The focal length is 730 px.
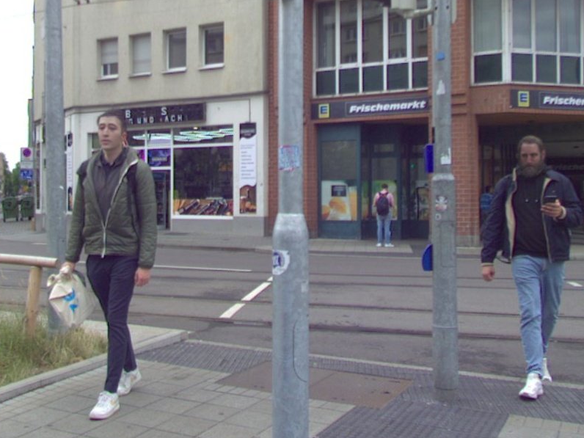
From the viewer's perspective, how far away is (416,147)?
23.5 metres

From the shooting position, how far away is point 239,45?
75.5ft

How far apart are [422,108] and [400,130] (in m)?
1.72

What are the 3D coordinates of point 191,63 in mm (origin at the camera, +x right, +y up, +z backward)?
(-3317, 4978, -23735)

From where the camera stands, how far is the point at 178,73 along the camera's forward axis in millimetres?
23949

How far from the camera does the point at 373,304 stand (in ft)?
32.5

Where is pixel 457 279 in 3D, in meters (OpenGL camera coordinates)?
(1.07, -0.38, -5.01)

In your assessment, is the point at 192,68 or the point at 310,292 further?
the point at 192,68

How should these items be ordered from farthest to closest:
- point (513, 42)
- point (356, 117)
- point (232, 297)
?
point (356, 117), point (513, 42), point (232, 297)

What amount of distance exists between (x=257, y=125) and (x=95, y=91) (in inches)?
261

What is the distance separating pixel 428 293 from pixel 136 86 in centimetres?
1634

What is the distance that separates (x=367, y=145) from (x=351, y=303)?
44.3ft

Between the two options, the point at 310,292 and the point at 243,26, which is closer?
the point at 310,292

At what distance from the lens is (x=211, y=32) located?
2610 centimetres

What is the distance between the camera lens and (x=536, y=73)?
20836 mm

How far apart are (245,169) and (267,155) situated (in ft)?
2.64

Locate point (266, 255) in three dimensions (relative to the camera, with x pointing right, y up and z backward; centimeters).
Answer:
(-69, -92, -1915)

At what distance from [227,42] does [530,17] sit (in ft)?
29.2

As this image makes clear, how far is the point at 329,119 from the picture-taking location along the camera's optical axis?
22.4 m

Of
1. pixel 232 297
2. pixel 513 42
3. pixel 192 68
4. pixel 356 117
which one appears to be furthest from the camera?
pixel 192 68

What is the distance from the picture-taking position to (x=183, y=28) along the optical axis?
23927 millimetres

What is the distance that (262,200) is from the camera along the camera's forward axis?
22917 millimetres

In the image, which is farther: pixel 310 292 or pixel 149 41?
pixel 149 41
